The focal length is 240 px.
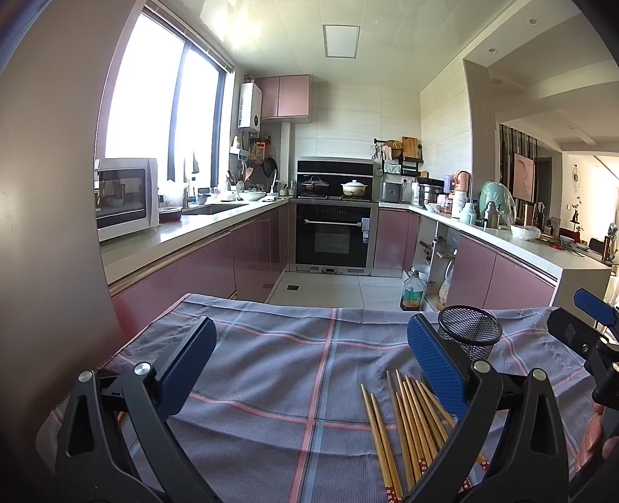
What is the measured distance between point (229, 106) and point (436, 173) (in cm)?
227.7

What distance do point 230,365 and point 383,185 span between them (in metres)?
2.44

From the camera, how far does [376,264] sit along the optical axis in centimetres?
248.4

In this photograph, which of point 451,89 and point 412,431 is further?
point 451,89

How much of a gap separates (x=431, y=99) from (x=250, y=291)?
2.75 metres

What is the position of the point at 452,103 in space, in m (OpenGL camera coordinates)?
(1.324, 1.374, -1.619)

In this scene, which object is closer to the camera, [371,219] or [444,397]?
[444,397]

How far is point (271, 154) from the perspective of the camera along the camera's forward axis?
2.75 metres

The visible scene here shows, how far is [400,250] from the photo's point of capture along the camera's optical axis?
2.41 metres

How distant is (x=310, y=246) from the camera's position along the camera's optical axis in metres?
2.50

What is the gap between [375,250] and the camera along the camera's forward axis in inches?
96.04

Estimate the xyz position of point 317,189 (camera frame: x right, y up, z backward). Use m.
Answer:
(0.060, 0.649, -2.470)

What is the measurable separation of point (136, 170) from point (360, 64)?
243.4cm

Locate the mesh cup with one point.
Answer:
(470, 333)

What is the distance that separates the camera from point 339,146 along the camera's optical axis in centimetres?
271.0

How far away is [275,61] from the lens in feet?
6.26

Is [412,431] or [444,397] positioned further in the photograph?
[412,431]

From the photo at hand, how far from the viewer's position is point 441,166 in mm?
2101
